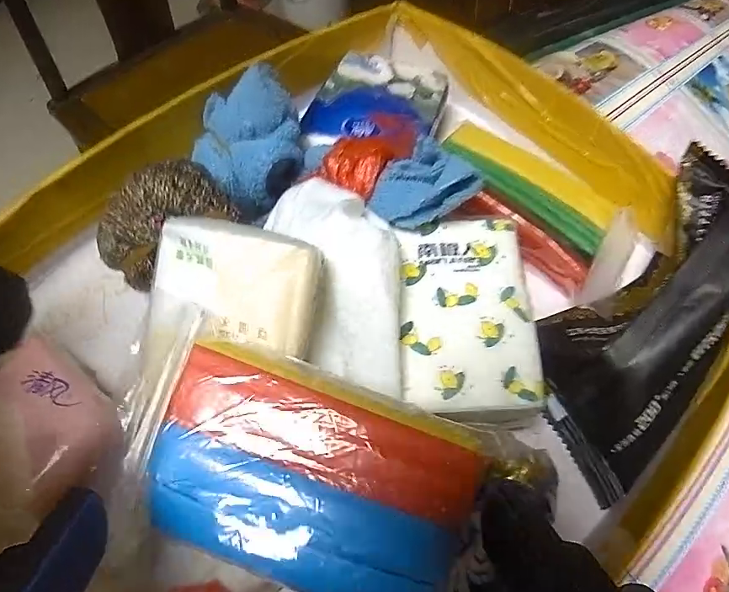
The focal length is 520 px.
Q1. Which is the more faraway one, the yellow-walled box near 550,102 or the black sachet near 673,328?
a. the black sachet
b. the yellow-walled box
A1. b.

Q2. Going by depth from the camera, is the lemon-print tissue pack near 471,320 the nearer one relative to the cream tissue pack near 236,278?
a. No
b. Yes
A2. a.

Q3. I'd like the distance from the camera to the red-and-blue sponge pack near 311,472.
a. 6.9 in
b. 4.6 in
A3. b.

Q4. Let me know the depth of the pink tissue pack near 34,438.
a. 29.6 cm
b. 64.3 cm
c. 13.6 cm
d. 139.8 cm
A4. c.

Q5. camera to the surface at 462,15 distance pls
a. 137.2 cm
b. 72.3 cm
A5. a.

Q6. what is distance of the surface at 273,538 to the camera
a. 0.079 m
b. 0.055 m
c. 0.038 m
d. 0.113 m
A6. d.

